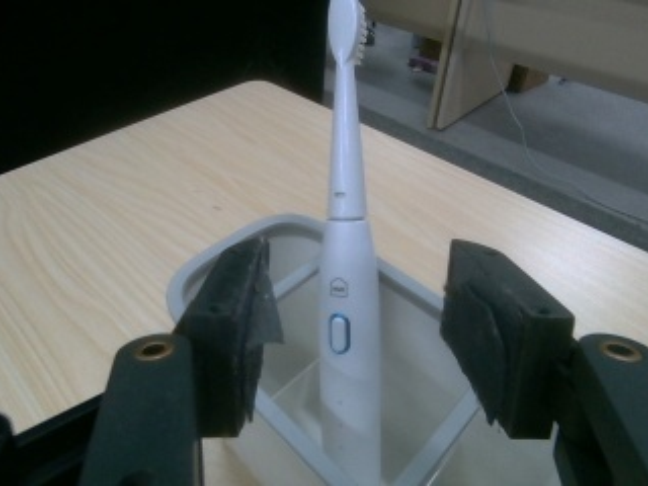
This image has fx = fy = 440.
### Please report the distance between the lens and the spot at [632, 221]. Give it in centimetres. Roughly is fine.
Approx. 144 cm.

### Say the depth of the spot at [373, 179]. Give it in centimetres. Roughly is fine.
Approx. 42 cm.

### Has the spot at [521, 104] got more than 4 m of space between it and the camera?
No.

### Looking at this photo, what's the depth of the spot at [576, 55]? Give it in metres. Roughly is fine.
Approx. 1.38 m.

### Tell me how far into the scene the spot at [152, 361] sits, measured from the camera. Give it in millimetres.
Approx. 64 mm.

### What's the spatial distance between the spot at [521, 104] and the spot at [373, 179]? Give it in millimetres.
Approx. 1900 mm.

